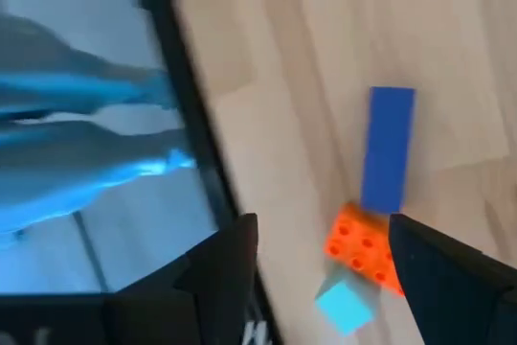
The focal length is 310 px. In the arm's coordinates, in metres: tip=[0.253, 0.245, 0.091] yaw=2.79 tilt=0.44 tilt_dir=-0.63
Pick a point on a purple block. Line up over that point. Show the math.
Purple block: pixel (388, 148)
Where the gripper would land: (374, 171)
Gap right in the image ≈ 0.006 m
Gap up in the image ≈ 0.015 m
Image right, in the arm's axes = (cos(yaw), sin(yaw)) = (cos(2.79), sin(2.79)) = (-0.939, 0.344)
Image up, in the arm's axes = (-sin(yaw), cos(yaw)) = (-0.344, -0.939)
Move = gap right × image right + gap up × image up = 0.006 × (-0.939, 0.344) + 0.015 × (-0.344, -0.939) = (-0.011, -0.012) m
New position = tip + move = (0.253, 0.245) + (-0.011, -0.012) = (0.242, 0.233) m
Length of the move = √((-0.011)² + (-0.012)²) = 0.016 m
Lined up before moving (within 0.02 m)? 0.016 < 0.02, so yes
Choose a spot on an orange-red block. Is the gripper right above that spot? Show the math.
Orange-red block: pixel (367, 243)
Where the gripper would land: (374, 171)
Gap right in the image ≈ 0.000 m
Gap up in the image ≈ -0.040 m
Image right, in the arm's axes = (cos(yaw), sin(yaw)) = (cos(2.79), sin(2.79)) = (-0.939, 0.344)
Image up, in the arm's axes = (-sin(yaw), cos(yaw)) = (-0.344, -0.939)
Move = gap right × image right + gap up × image up = 0.000 × (-0.939, 0.344) + (-0.040) × (-0.344, -0.939) = (0.014, 0.038) m
New position = tip + move = (0.253, 0.245) + (0.014, 0.038) = (0.267, 0.283) m
Length of the move = √(0.014² + 0.038²) = 0.040 m
Lined up (within 0.02 m)? 0.040 ≥ 0.02, so no
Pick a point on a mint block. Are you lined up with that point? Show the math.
Mint block: pixel (340, 306)
Where the gripper would land: (374, 171)
Gap right in the image ≈ -0.013 m
Gap up in the image ≈ -0.081 m
Image right, in the arm's axes = (cos(yaw), sin(yaw)) = (cos(2.79), sin(2.79)) = (-0.939, 0.344)
Image up, in the arm's axes = (-sin(yaw), cos(yaw)) = (-0.344, -0.939)
Move = gap right × image right + gap up × image up = -0.013 × (-0.939, 0.344) + (-0.081) × (-0.344, -0.939) = (0.040, 0.072) m
New position = tip + move = (0.253, 0.245) + (0.040, 0.072) = (0.293, 0.317) m
Length of the move = √(0.040² + 0.072²) = 0.082 m
Lined up (within 0.02 m)? 0.082 ≥ 0.02, so no
